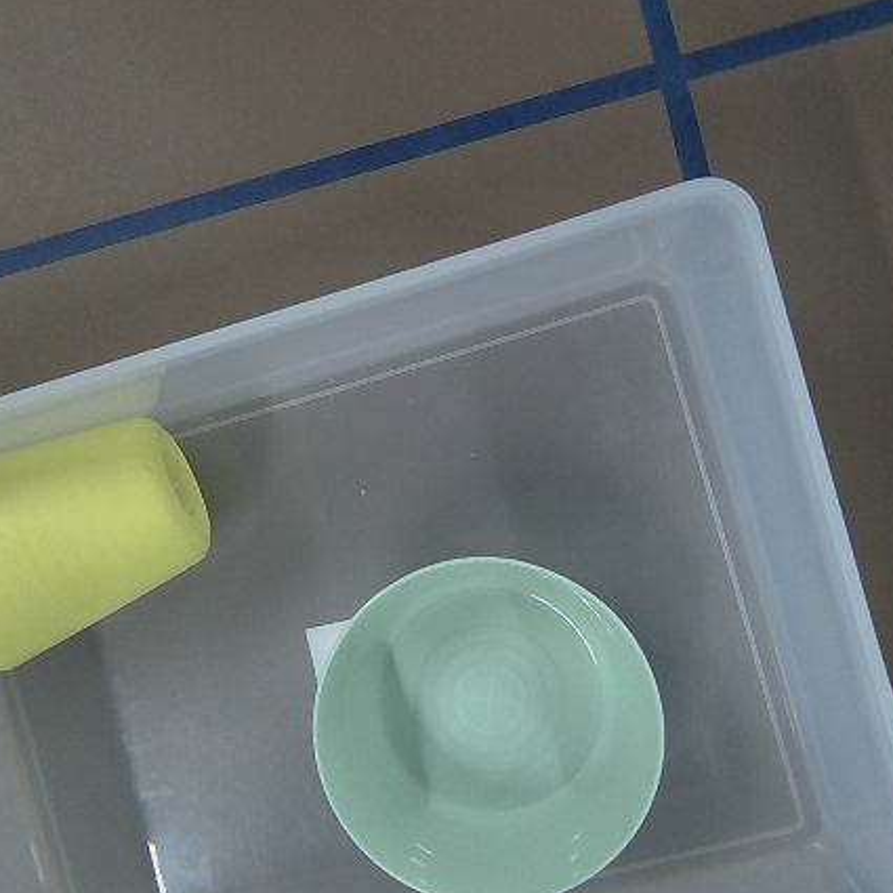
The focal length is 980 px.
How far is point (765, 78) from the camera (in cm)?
36.3
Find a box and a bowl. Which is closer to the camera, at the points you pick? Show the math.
Box: at (793, 507), depth ≈ 29.9 cm
Bowl: at (490, 732), depth ≈ 37.5 cm
Depths: 29.9 < 37.5
Closer to the camera: box
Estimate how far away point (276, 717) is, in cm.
38.7
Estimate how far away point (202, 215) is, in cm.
38.6
